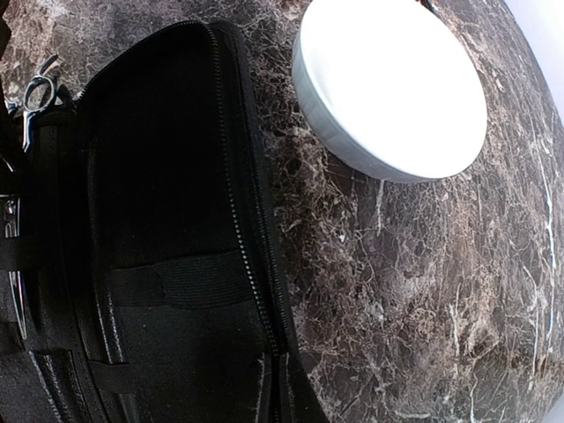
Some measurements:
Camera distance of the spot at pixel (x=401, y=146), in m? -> 0.121 metres.
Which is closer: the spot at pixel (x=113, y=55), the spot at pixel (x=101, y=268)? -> The spot at pixel (x=101, y=268).
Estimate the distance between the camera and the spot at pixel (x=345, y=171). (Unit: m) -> 0.186 metres.
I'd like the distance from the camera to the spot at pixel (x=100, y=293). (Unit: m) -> 0.131 metres.
